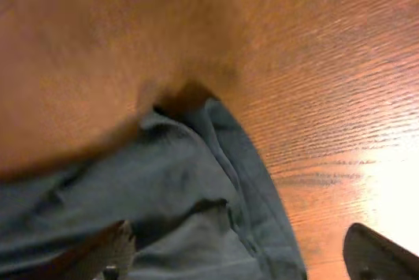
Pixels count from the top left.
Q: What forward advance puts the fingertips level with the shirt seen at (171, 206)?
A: 9.4 cm.
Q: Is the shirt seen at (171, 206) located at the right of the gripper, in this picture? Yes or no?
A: No.
